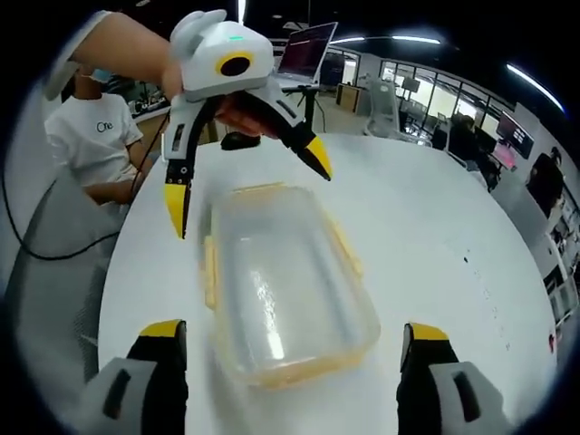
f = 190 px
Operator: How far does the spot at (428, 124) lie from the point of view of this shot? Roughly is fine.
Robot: 326 centimeters
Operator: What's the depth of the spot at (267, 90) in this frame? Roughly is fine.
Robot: 15 centimeters
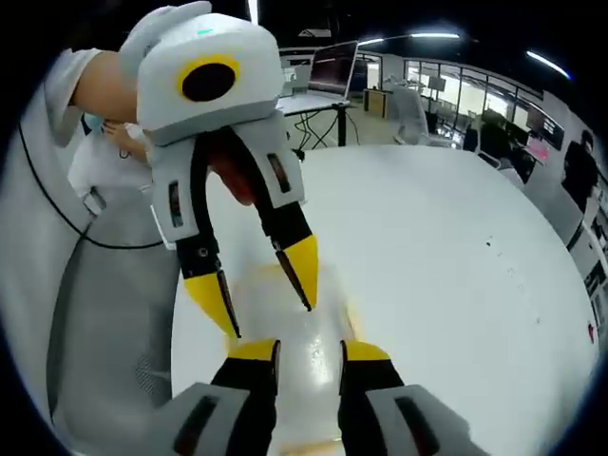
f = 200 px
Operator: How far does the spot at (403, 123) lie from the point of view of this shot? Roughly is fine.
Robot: 126 centimeters
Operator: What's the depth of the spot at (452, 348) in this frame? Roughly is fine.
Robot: 18 centimeters
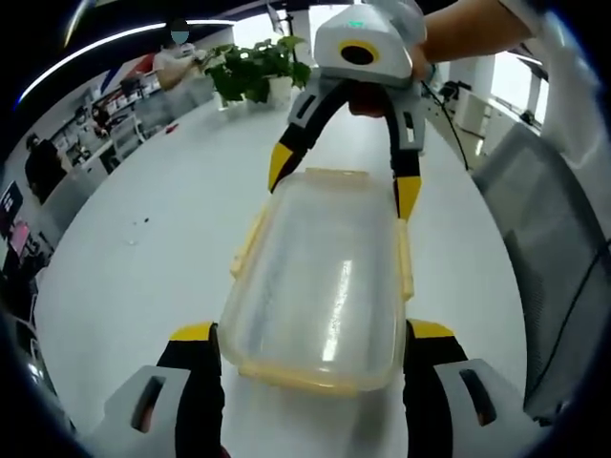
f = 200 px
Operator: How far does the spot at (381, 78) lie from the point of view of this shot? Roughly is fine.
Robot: 12 centimeters
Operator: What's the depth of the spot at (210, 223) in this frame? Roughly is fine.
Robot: 26 centimeters
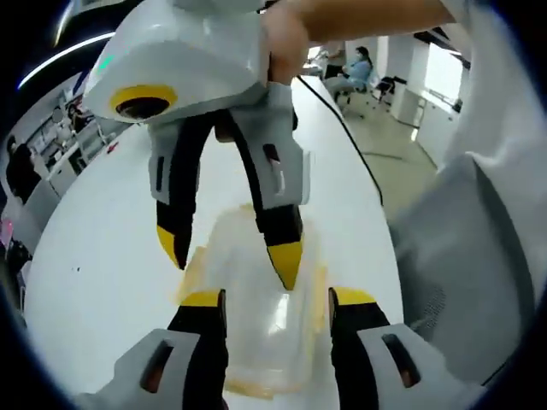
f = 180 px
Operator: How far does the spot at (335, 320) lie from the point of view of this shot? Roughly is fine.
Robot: 8 centimeters
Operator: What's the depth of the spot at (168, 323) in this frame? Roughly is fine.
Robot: 16 centimeters
